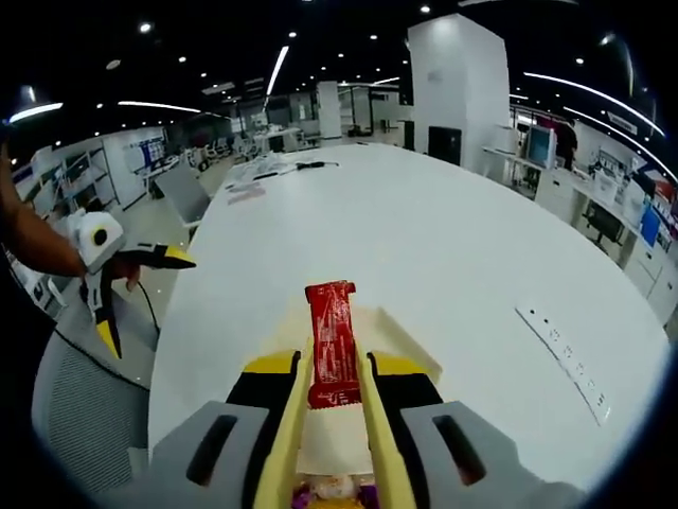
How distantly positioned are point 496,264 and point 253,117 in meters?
6.887

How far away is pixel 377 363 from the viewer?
0.091 m

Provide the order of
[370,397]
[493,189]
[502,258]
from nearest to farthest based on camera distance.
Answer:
1. [370,397]
2. [502,258]
3. [493,189]

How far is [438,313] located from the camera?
29.3cm

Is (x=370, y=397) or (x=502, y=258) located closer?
(x=370, y=397)

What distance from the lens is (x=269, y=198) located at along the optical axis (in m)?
0.725

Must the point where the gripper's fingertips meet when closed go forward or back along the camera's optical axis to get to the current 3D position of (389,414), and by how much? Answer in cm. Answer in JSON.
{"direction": "back", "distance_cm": 6.8}

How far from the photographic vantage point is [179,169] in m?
1.216

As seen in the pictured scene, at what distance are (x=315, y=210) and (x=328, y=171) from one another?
42.5 cm

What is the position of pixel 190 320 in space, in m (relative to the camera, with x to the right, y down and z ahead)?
(-0.247, 0.111, 0.310)

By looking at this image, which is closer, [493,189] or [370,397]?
[370,397]

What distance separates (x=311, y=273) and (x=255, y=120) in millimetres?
6702

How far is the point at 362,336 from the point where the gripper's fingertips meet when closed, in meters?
0.152

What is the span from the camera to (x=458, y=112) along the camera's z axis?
1.993 metres

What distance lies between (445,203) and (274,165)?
2.786 ft

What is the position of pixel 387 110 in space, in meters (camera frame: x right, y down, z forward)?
(1.461, -4.118, 5.305)

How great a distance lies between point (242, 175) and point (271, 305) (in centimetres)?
93.8

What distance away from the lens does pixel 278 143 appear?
4.944 meters

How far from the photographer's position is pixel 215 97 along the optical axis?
14.927ft

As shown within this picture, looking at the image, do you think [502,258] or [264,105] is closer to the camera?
[502,258]

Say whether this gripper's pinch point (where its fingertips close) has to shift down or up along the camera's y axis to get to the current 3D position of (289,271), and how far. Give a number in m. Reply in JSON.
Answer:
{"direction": "up", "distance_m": 0.025}

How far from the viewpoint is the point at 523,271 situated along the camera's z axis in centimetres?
33.2

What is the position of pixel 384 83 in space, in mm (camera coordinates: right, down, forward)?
(1352, -4836, 4821)

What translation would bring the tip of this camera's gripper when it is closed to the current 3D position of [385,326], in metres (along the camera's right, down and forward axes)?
(0.049, 0.031, 0.134)

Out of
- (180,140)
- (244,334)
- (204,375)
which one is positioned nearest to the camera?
(204,375)

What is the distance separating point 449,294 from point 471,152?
8.827 ft

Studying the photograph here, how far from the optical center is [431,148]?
2.353 m
